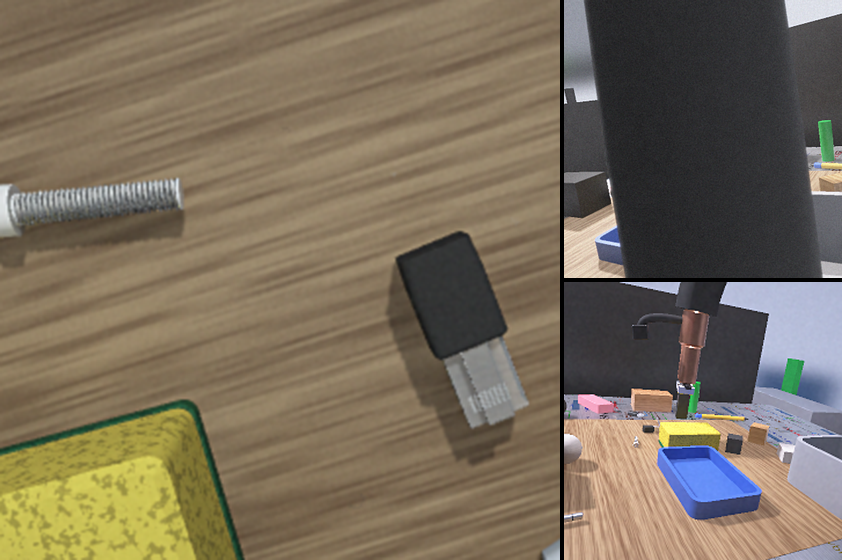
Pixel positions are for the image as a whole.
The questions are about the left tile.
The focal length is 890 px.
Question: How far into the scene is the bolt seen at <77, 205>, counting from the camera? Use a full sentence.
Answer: The camera is separated from the bolt seen at <77, 205> by 6.4 in.

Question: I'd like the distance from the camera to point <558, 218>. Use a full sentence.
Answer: The distance from the camera to point <558, 218> is 6.6 in.

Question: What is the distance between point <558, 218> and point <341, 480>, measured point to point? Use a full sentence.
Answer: The actual distance between point <558, 218> and point <341, 480> is close to 2.6 in.

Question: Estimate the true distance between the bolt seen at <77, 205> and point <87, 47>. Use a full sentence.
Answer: A straight line from the bolt seen at <77, 205> to point <87, 47> would be 1.1 in long.

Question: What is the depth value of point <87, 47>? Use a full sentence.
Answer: From the viewpoint of this photo, point <87, 47> is 6.6 in away.

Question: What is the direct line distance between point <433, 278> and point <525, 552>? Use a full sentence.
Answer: The distance of point <433, 278> from point <525, 552> is about 2.5 in.

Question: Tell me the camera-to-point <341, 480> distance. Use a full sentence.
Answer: Point <341, 480> lies at roughly 6.9 in from the camera.

